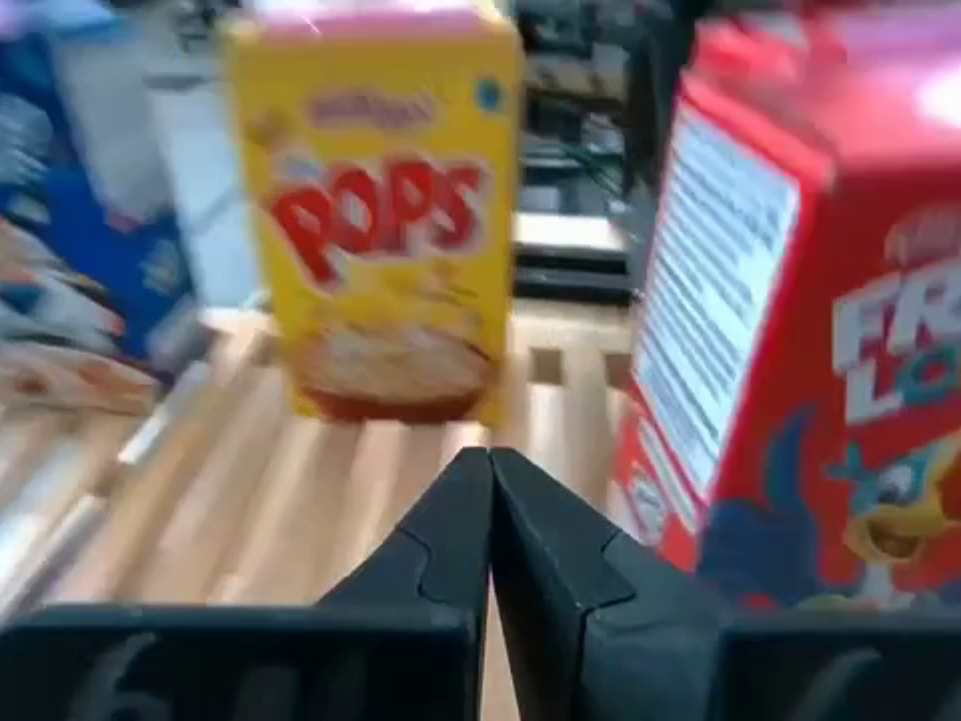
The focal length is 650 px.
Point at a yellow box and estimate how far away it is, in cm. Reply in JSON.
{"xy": [379, 93], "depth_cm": 15.8}
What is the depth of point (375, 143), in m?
0.165
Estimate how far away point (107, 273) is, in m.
0.197
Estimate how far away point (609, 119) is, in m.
0.254
